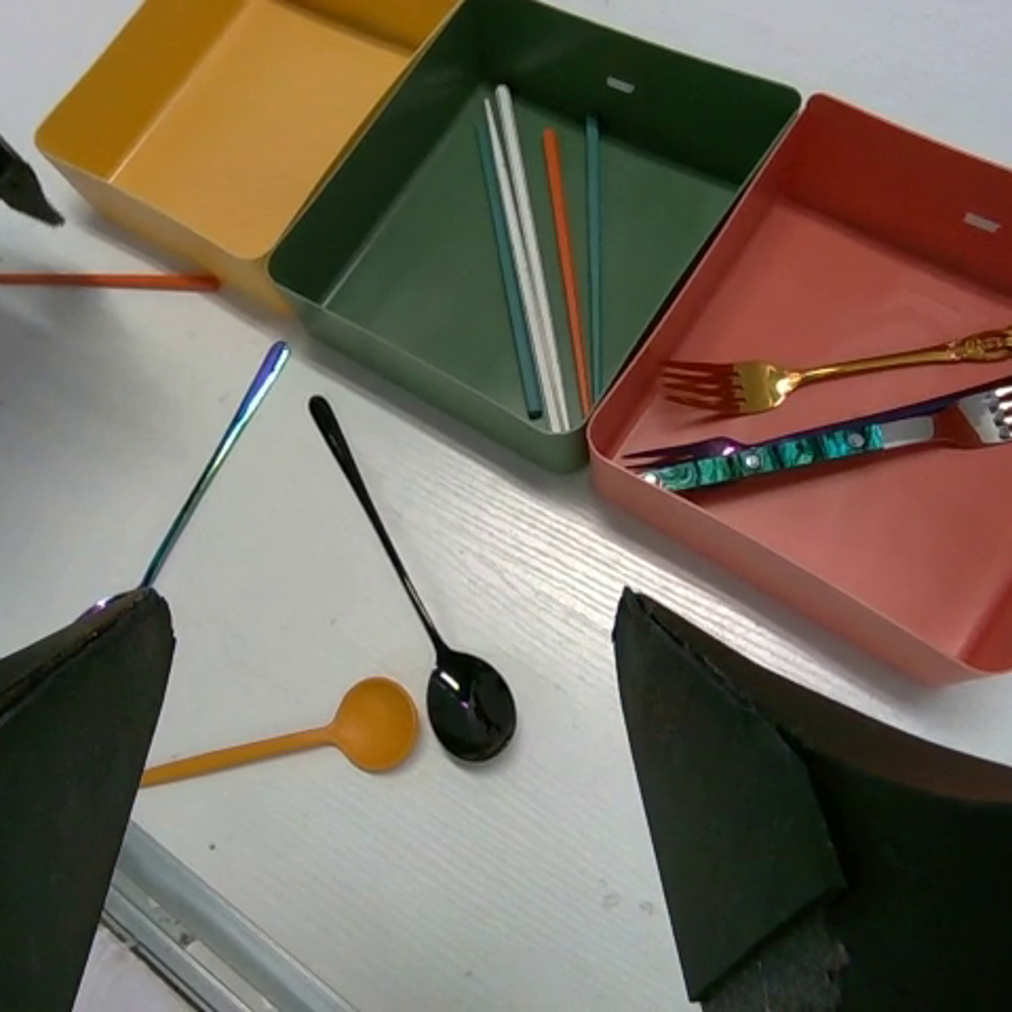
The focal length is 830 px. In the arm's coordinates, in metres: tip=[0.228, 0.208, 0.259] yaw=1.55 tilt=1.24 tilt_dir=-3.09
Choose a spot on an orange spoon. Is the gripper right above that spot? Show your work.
Orange spoon: pixel (372, 728)
Going straight down, the gripper lands at: (523, 733)
Error right in the picture: about -0.069 m
Error up in the picture: about 0.002 m
Picture right, in the arm's axes = (cos(yaw), sin(yaw)) = (cos(1.55), sin(1.55)) = (0.021, 1.000)
Picture up, in the arm's axes = (-sin(yaw), cos(yaw)) = (-1.000, 0.021)
Move = error right * picture right + error up * picture up = -0.069 * (0.021, 1.000) + 0.002 * (-1.000, 0.021) = (-0.003, -0.069) m
New position = tip + move = (0.228, 0.208) + (-0.003, -0.069) = (0.225, 0.139) m
Length of the move = sqrt((-0.003)^2 + (-0.069)^2) = 0.069 m
Lined up (within 0.02 m)? 0.069 >= 0.02, so no
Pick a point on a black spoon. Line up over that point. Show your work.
Black spoon: pixel (471, 705)
Going straight down, the gripper lands at: (523, 733)
Error right in the picture: about -0.021 m
Error up in the picture: about 0.011 m
Picture right, in the arm's axes = (cos(yaw), sin(yaw)) = (cos(1.55), sin(1.55)) = (0.021, 1.000)
Picture up, in the arm's axes = (-sin(yaw), cos(yaw)) = (-1.000, 0.021)
Move = error right * picture right + error up * picture up = -0.021 * (0.021, 1.000) + 0.011 * (-1.000, 0.021) = (-0.011, -0.021) m
New position = tip + move = (0.228, 0.208) + (-0.011, -0.021) = (0.217, 0.187) m
Length of the move = sqrt((-0.011)^2 + (-0.021)^2) = 0.024 m
Lined up to begin with (within 0.02 m)? 0.024 >= 0.02, so no
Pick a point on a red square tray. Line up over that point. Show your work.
Red square tray: pixel (873, 241)
Going straight down, the gripper lands at: (523, 733)
Error right in the picture: about 0.185 m
Error up in the picture: about 0.236 m
Picture right, in the arm's axes = (cos(yaw), sin(yaw)) = (cos(1.55), sin(1.55)) = (0.021, 1.000)
Picture up, in the arm's axes = (-sin(yaw), cos(yaw)) = (-1.000, 0.021)
Move = error right * picture right + error up * picture up = 0.185 * (0.021, 1.000) + 0.236 * (-1.000, 0.021) = (-0.232, 0.190) m
New position = tip + move = (0.228, 0.208) + (-0.232, 0.190) = (-0.004, 0.398) m
Length of the move = sqrt((-0.232)^2 + 0.190^2) = 0.300 m
Lined up to begin with (within 0.02 m)? 0.300 >= 0.02, so no
